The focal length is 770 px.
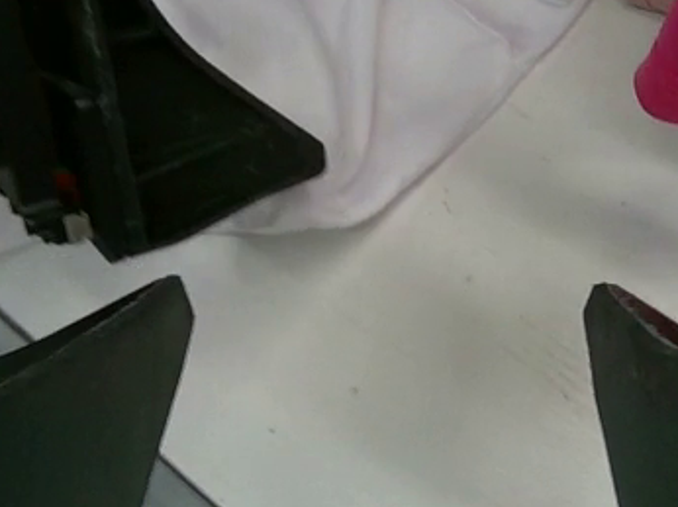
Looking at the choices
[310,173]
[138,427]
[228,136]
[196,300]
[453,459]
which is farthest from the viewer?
[196,300]

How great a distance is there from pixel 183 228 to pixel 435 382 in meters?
0.12

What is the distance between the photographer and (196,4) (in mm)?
401

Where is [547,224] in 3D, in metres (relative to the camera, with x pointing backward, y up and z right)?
(-0.316, 0.012, 0.088)

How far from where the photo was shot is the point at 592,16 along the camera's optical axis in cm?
33.7

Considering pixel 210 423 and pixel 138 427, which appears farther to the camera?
pixel 210 423

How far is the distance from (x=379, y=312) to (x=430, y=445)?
0.06 meters

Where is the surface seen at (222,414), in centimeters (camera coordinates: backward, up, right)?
(-33.2, -6.7, -4.8)

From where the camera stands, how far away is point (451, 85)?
1.140ft

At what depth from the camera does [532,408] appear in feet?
0.97

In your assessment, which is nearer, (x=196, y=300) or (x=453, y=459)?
(x=453, y=459)

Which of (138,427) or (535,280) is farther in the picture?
(535,280)

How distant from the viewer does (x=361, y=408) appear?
12.45 inches

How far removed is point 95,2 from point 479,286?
18.5 centimetres

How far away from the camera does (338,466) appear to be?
31.2 centimetres

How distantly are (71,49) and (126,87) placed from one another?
0.061 ft

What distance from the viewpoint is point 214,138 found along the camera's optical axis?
0.806 feet

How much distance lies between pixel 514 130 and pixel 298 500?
0.18 metres

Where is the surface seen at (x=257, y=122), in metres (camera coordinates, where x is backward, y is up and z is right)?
(-0.253, 0.043, -0.026)

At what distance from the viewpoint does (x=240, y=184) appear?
0.26 metres

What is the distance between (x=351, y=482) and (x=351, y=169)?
0.442ft

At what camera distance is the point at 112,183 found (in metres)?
0.22

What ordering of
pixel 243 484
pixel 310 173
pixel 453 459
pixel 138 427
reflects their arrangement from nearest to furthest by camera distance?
pixel 138 427 < pixel 310 173 < pixel 453 459 < pixel 243 484
